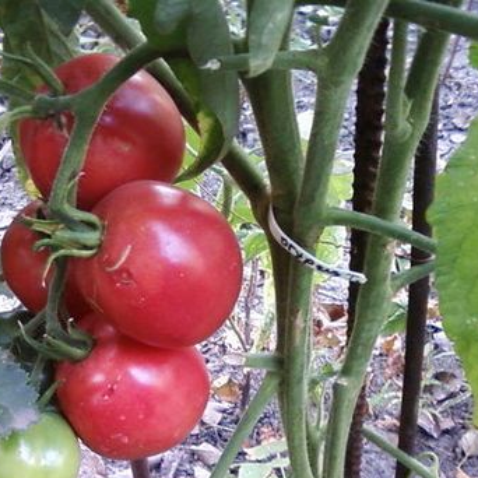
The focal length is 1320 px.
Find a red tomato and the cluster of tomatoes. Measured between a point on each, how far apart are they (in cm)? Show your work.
Red tomato: pixel (162, 266), depth: about 55.7 cm
Cluster of tomatoes: pixel (119, 288), depth: about 55.8 cm
Offset in the image plane: about 2.1 cm
Depth offset = 55.8 - 55.7 = 0.1 cm
Straight-line distance = sqrt(offset in the image plane^2 + depth offset^2) = sqrt(2.1^2 + 0.1^2) = 2.1 cm
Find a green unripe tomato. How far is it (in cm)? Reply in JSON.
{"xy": [21, 467], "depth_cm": 60.6}
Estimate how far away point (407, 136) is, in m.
0.566
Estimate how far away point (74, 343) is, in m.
0.601
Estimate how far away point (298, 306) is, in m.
0.603
